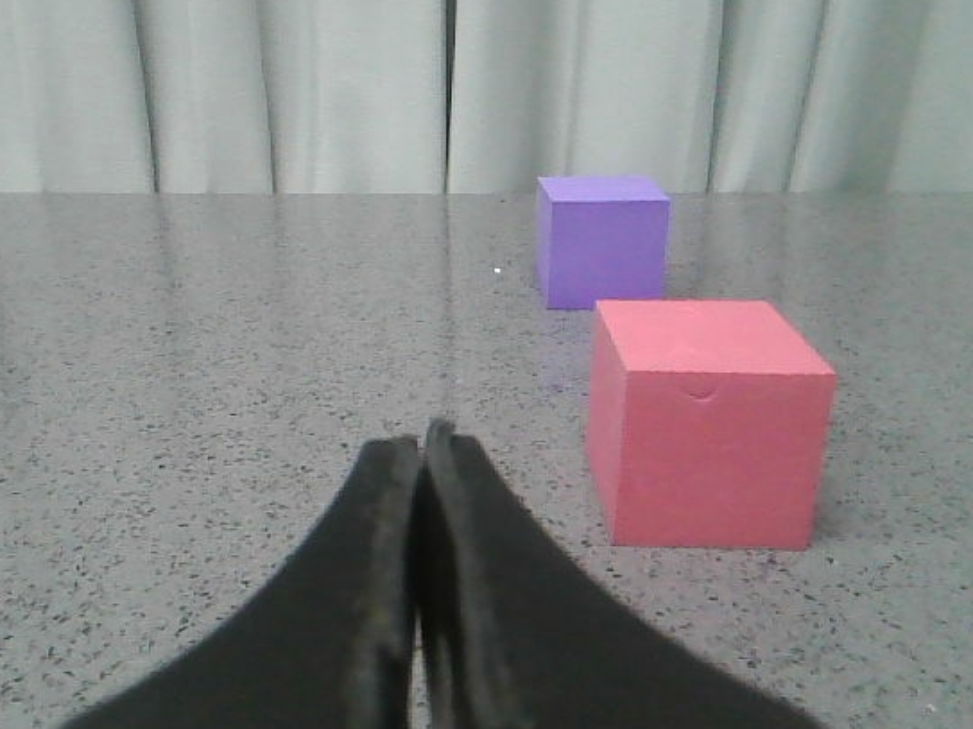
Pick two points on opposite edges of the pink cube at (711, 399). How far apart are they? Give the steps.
Actual size: about 8.3 cm
Opposite edges: (709, 547), (713, 300)
Apparent size = sqrt((713 - 709)^2 + (547 - 300)^2) = 247 px
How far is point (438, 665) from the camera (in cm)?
9.3
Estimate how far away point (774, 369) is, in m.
0.256
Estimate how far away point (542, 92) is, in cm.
71.3
